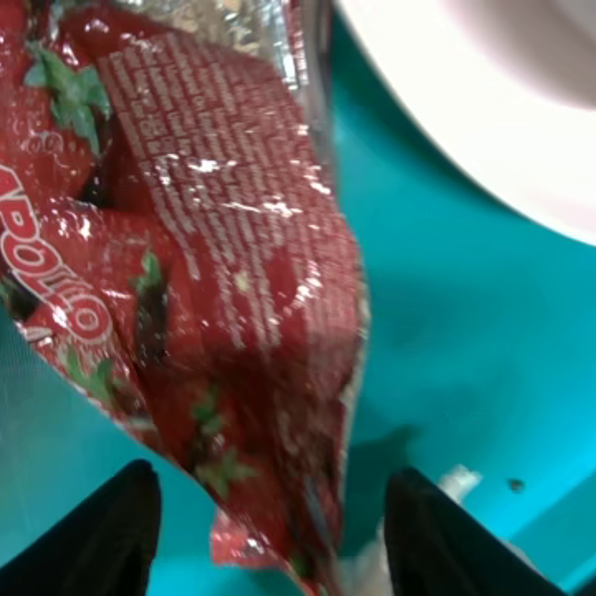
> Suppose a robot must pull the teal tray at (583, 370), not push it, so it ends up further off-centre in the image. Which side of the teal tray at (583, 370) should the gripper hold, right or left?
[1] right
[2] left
1
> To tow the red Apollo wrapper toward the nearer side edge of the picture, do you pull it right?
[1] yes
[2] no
2
